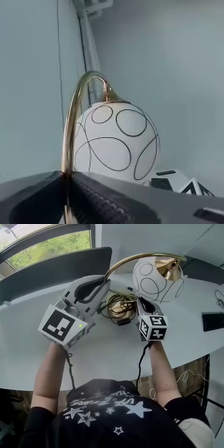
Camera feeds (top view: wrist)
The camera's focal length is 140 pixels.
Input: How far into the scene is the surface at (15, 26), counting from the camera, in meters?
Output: Roughly 0.351 m.
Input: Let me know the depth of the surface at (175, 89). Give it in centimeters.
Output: Close to 154.7 cm.
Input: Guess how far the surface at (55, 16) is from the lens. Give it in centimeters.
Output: Somewhere near 75.9 cm.
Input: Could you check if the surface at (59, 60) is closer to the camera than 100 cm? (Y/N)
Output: Y
